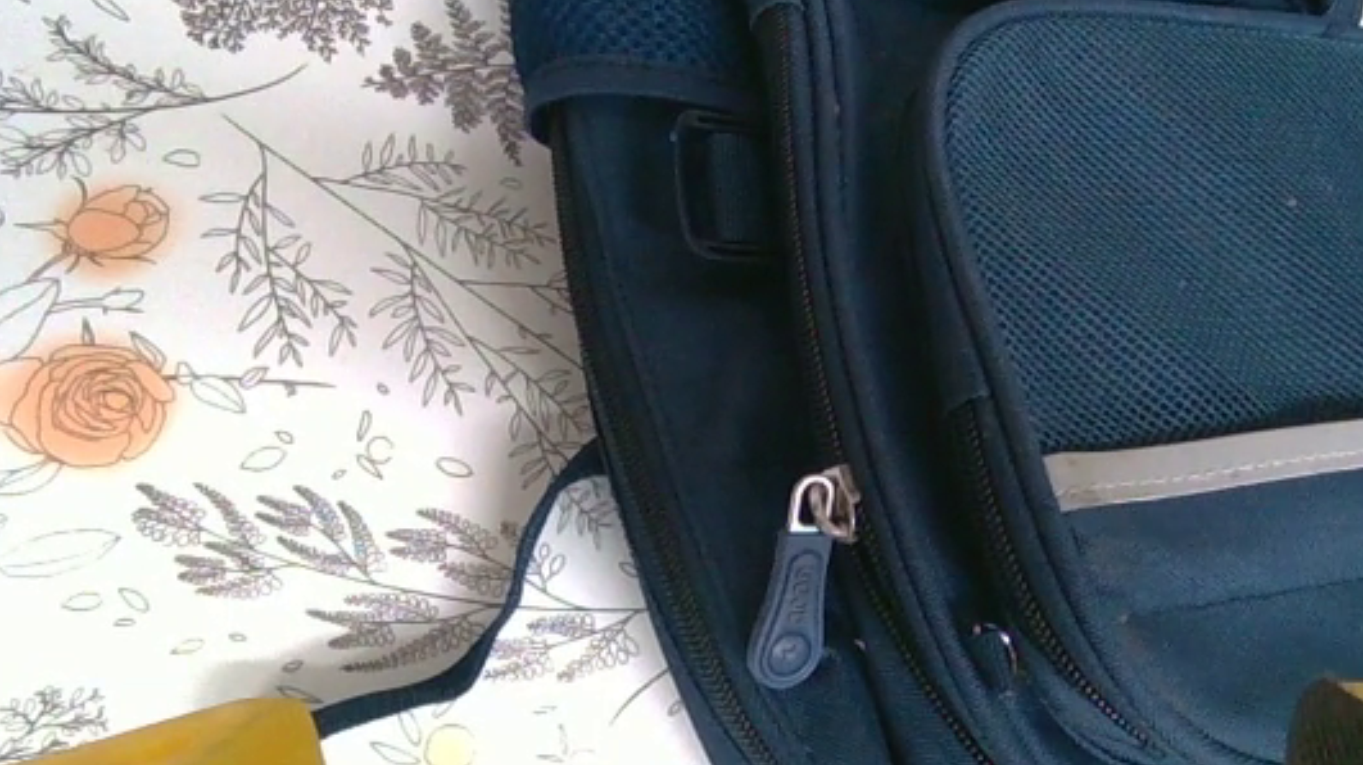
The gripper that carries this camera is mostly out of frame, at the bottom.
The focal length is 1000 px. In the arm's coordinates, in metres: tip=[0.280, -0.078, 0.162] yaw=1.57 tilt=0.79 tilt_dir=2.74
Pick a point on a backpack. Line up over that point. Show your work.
Backpack: at (1076, 145)
Spot straight below the gripper: (568, 683)
Error right in the picture ≈ 0.080 m
Error up in the picture ≈ 0.102 m
Picture right, in the arm's axes = (cos(yaw), sin(yaw)) = (cos(1.57), sin(1.57)) = (0.001, 1.000)
Picture up, in the arm's axes = (-sin(yaw), cos(yaw)) = (-1.000, 0.001)
Move = error right * picture right + error up * picture up = 0.080 * (0.001, 1.000) + 0.102 * (-1.000, 0.001) = (-0.102, 0.080) m
Target = tip + move = (0.280, -0.078) + (-0.102, 0.080) = (0.178, 0.002) m
Distance to move = sqrt((-0.102)^2 + 0.080^2) = 0.130 m
Already lined up (within 0.02 m)? 0.130 >= 0.02, so no
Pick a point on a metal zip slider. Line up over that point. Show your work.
Metal zip slider: at (786, 645)
Spot straight below the gripper: (568, 683)
Error right in the picture ≈ 0.028 m
Error up in the picture ≈ 0.008 m
Picture right, in the arm's axes = (cos(yaw), sin(yaw)) = (cos(1.57), sin(1.57)) = (0.001, 1.000)
Picture up, in the arm's axes = (-sin(yaw), cos(yaw)) = (-1.000, 0.001)
Move = error right * picture right + error up * picture up = 0.028 * (0.001, 1.000) + 0.008 * (-1.000, 0.001) = (-0.008, 0.028) m
Target = tip + move = (0.280, -0.078) + (-0.008, 0.028) = (0.272, -0.050) m
Distance to move = sqrt((-0.008)^2 + 0.028^2) = 0.029 m
Already lined up (within 0.02 m)? 0.029 >= 0.02, so no
